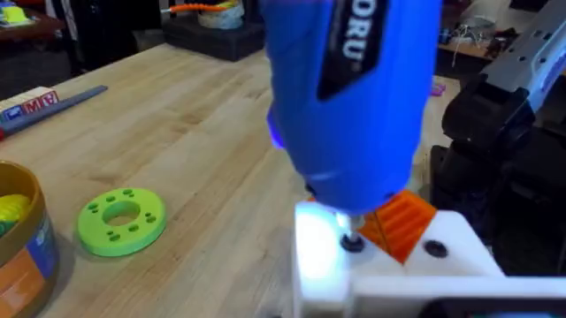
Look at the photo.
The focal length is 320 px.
* **range to the bucket at pixel (19,243) (metres):** 0.230
* **range to the point at (86,79) (metres):** 0.657
* **range to the point at (164,300) (metres):** 0.294
* **range to the point at (51,119) (metres):** 0.524
